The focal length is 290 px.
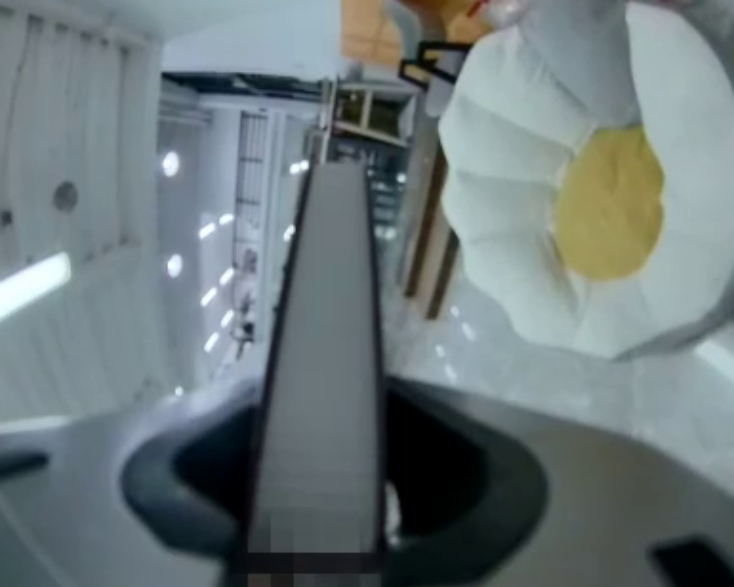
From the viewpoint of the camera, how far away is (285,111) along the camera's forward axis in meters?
5.46

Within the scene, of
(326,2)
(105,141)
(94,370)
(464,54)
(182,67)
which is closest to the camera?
(464,54)

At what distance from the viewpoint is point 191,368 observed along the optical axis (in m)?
7.24

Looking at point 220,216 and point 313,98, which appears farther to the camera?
point 220,216

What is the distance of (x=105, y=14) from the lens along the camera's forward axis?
83.8 centimetres

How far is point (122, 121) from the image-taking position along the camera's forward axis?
1.58 meters

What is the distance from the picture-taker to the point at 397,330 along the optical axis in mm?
2766

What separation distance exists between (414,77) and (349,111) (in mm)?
1171

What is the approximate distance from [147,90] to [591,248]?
2871mm

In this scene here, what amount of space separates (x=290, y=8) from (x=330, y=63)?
1.01 m

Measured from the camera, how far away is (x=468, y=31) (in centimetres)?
105.4

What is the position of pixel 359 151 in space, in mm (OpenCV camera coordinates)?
(-49, -1279, 2397)

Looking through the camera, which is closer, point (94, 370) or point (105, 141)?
point (105, 141)

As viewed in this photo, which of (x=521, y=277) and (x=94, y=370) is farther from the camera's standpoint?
(x=94, y=370)

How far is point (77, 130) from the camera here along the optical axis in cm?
118.0

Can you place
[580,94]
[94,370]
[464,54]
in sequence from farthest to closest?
[94,370], [464,54], [580,94]

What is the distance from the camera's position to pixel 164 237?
575.3cm

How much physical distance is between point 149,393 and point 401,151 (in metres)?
3.82

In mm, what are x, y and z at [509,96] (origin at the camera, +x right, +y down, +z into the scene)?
(350, -442, 547)

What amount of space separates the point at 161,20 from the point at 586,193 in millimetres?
2512

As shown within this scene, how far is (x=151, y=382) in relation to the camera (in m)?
2.80

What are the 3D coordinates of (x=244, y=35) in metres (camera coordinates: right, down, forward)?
(-0.860, -1.868, 1.461)

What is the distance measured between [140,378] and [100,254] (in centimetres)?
153.9
